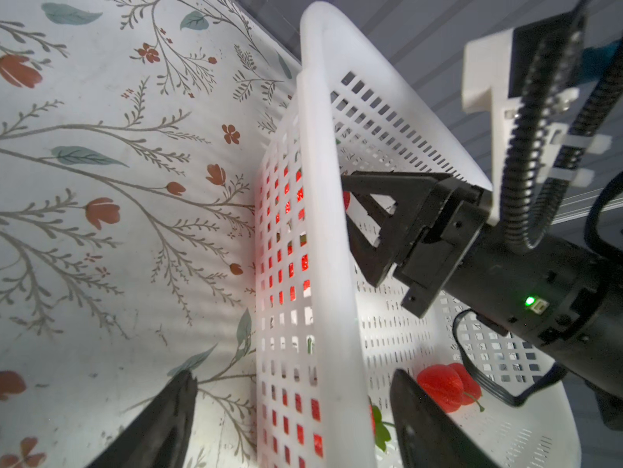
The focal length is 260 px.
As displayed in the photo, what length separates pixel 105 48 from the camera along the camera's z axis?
0.149 meters

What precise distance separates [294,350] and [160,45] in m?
0.209

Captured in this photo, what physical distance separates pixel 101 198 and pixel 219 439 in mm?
135

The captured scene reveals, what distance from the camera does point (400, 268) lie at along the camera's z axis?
154 millimetres

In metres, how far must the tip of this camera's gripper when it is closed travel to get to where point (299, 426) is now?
0.034

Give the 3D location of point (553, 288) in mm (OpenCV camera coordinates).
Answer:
(117, 25, 138)

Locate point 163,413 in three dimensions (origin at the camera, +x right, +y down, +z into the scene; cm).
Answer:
(-4.1, 4.7, 7.0)

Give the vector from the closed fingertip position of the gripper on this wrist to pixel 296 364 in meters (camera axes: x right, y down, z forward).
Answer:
(0.000, 0.005, 0.025)

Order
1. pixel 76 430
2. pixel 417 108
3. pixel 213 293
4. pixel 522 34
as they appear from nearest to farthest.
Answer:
pixel 76 430, pixel 522 34, pixel 213 293, pixel 417 108

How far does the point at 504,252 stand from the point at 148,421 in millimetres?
166

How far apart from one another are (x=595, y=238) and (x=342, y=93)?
0.150 metres

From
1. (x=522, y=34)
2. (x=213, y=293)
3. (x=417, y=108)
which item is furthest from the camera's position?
(x=417, y=108)

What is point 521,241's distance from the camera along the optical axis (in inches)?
5.24

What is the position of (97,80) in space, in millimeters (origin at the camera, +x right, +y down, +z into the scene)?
(-124, -83, 142)

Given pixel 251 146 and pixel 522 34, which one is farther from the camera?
pixel 251 146

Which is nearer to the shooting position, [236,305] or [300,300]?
[300,300]

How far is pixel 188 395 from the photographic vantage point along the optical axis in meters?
0.086

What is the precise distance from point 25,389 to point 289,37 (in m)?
0.373

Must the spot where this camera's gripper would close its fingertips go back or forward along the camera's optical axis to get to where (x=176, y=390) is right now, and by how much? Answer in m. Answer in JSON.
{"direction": "back", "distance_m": 0.017}

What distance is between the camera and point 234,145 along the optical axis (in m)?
0.202

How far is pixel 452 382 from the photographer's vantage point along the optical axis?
10.37 inches

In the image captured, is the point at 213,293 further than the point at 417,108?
No

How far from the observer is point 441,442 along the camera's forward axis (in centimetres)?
6.7

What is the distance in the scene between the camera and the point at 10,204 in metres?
0.103

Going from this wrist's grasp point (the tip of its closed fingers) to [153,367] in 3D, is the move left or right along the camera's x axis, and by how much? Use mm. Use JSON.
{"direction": "left", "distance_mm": 72}

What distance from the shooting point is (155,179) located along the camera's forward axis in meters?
0.150

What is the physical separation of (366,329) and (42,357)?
0.223 m
